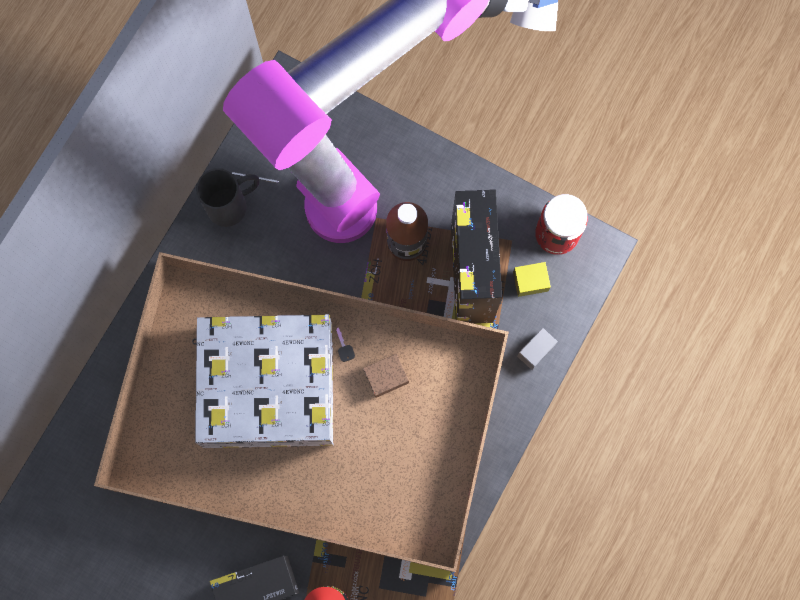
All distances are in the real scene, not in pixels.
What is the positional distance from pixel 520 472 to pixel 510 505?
77 millimetres

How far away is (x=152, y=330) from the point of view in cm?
222.8

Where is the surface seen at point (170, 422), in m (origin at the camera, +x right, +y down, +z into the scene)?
(-0.388, 0.207, 2.196)

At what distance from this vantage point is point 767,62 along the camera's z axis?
122.64 inches

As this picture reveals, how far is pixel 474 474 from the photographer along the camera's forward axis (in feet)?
6.904

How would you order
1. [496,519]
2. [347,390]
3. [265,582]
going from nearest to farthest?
[265,582] → [347,390] → [496,519]

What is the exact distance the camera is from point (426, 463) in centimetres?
218.0

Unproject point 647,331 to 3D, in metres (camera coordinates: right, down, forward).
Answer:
(0.568, 0.072, 2.981)

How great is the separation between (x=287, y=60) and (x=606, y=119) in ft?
3.358

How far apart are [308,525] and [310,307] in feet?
1.213

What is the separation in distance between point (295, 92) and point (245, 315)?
26.46 inches

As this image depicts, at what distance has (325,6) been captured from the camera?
314.9cm

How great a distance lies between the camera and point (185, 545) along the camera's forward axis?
7.077 feet

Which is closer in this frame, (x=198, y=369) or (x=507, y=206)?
(x=198, y=369)

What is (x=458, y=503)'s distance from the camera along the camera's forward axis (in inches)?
85.27

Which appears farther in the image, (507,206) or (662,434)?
(662,434)

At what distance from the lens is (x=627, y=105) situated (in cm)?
309.4

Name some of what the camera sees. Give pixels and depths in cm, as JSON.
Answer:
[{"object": "jar", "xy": [561, 224], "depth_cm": 214.0}, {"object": "block", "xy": [537, 348], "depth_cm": 218.2}]
